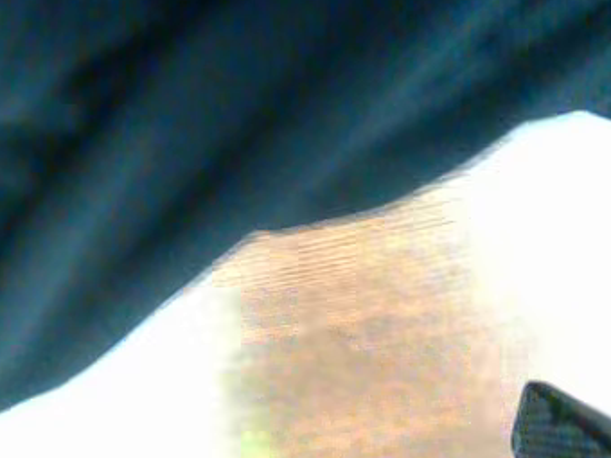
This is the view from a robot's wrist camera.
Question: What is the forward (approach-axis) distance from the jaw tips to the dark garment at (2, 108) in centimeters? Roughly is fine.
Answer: 4 cm

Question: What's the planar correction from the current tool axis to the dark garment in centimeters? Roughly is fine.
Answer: 5 cm left, 4 cm up

